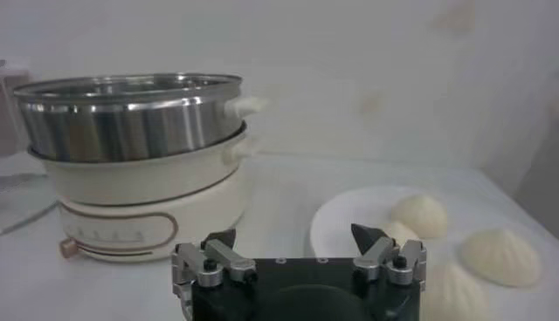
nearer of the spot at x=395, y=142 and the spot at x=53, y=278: The spot at x=53, y=278
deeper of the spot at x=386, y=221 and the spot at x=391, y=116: The spot at x=391, y=116
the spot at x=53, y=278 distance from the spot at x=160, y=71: 0.570 m
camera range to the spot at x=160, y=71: 0.765 m
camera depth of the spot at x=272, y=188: 0.587 m
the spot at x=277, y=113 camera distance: 0.726 m
